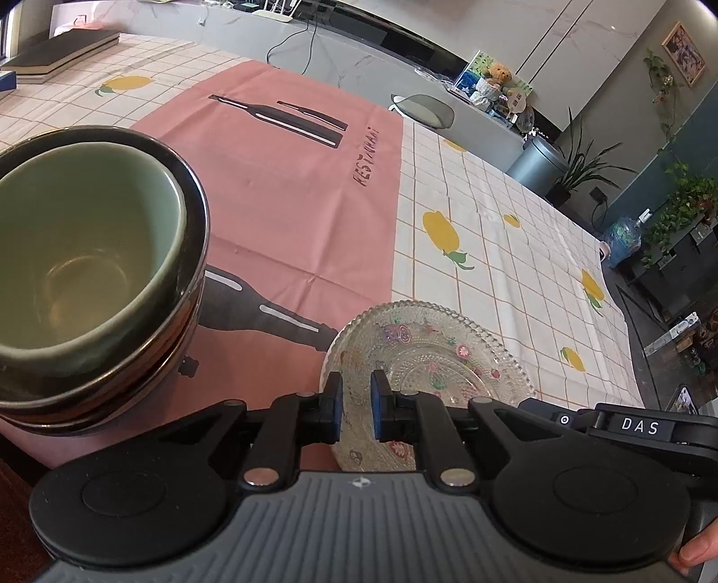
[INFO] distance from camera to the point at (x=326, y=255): 25.0 cm
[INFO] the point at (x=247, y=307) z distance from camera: 19.7 cm
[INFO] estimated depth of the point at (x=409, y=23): 127.7 cm
